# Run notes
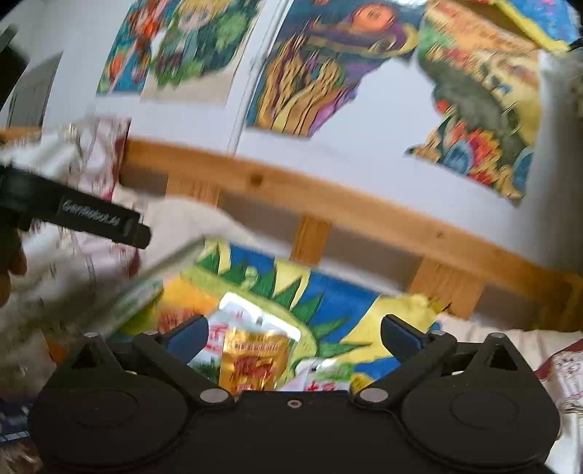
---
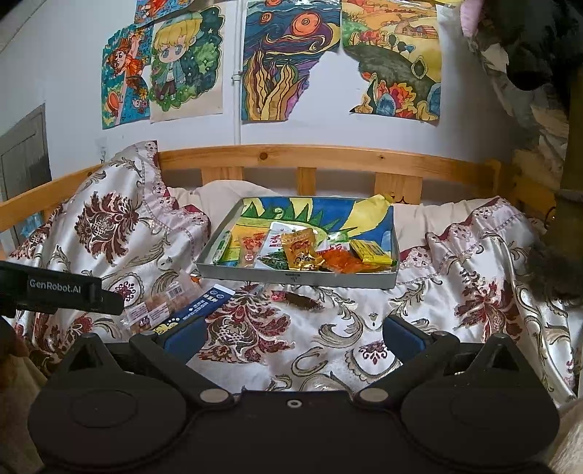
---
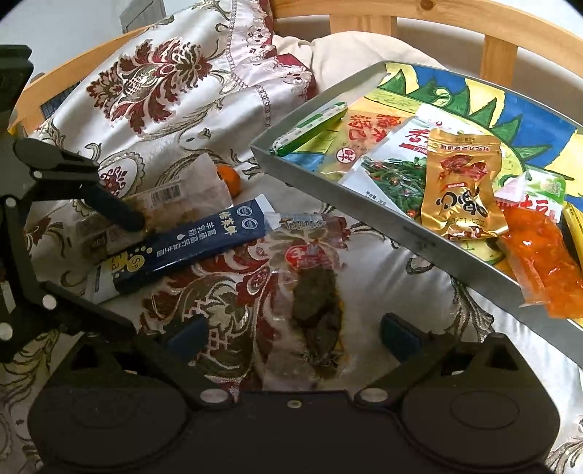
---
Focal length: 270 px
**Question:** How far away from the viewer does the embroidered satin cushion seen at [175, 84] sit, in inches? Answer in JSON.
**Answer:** {"result_in": 11.7}

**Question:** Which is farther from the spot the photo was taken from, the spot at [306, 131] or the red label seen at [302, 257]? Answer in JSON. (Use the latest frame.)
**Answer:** {"result": "spot at [306, 131]"}

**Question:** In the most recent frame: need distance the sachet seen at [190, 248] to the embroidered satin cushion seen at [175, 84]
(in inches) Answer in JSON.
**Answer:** {"result_in": 10.5}

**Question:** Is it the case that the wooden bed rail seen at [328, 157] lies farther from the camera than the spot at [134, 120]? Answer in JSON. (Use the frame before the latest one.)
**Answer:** {"result": false}

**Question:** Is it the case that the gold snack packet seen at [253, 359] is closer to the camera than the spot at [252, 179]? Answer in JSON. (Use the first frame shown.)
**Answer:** {"result": true}

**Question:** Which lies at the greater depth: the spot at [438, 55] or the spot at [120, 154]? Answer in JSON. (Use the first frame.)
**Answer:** {"result": "spot at [120, 154]"}

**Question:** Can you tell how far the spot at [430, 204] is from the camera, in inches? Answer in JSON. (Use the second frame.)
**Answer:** {"result_in": 24.3}

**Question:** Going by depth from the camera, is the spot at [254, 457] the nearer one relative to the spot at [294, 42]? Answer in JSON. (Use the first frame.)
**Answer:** {"result": true}

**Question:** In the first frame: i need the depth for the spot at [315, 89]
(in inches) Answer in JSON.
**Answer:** {"result_in": 16.1}

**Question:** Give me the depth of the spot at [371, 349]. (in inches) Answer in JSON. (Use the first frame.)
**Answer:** {"result_in": 11.6}

